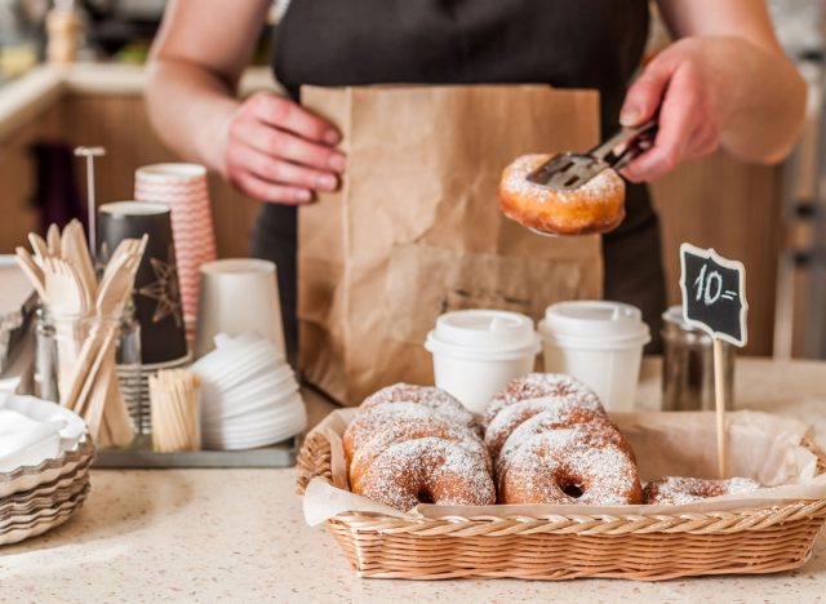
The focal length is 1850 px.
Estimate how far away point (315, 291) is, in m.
1.630
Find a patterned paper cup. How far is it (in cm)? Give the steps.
Location: (183, 222)
Opposite edges: (171, 164), (191, 333)
Apparent span = √((191 - 171)² + (333 - 164)²) = 170 px
True span ≈ 15.0 cm
Depth = focal length · true span / apparent span = 1850 · 15.0 / 170 = 163.2 cm
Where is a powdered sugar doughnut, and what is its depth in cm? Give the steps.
Location: (571, 470)
Opposite edges: (505, 470), (636, 471)
Apparent span = √((636 - 505)² + (471 - 470)²) = 131 px
True span ≈ 9.1 cm
Depth = focal length · true span / apparent span = 1850 · 9.1 / 131 = 128.5 cm
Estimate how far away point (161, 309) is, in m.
1.510
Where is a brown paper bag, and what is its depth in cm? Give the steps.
Location: (430, 225)
Opposite edges: (306, 377), (541, 85)
Apparent span = √((541 - 306)² + (377 - 85)²) = 375 px
True span ≈ 32.0 cm
Depth = focal length · true span / apparent span = 1850 · 32.0 / 375 = 157.9 cm
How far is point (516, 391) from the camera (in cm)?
138.4
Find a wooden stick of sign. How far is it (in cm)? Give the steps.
Location: (716, 318)
Opposite edges: (709, 251), (727, 475)
Apparent span = √((727 - 709)² + (475 - 251)²) = 225 px
True span ≈ 16.3 cm
Depth = focal length · true span / apparent span = 1850 · 16.3 / 225 = 134.0 cm
